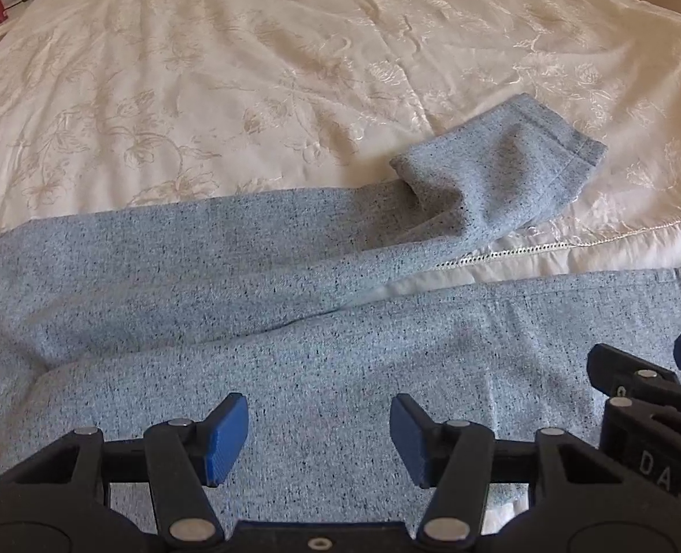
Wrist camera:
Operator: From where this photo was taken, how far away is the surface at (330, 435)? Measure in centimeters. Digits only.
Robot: 29.0
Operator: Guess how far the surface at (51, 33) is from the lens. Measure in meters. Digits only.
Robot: 0.717
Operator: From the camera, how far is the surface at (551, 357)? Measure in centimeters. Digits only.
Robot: 31.2
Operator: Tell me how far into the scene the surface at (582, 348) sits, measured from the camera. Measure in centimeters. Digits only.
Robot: 31.6
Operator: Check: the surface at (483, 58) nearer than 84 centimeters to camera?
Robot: Yes
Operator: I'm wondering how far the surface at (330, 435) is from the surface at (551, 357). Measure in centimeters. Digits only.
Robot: 18.6
